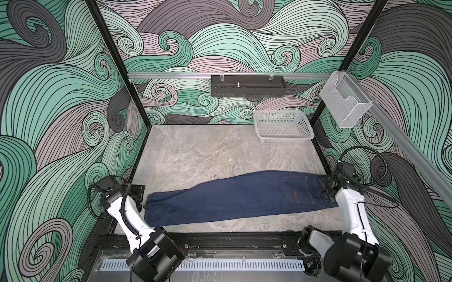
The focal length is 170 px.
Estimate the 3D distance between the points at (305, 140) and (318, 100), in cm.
29.9
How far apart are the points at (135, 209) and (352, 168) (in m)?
0.74
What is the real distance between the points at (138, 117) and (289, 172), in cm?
103.9
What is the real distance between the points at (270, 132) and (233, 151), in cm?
31.5
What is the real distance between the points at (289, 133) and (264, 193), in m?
0.51
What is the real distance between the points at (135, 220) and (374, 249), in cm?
58.9
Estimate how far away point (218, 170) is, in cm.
100.8
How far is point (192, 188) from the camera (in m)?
0.91
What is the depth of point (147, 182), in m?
0.95
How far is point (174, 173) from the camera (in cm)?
99.4
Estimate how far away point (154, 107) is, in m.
1.18
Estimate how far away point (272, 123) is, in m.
1.25
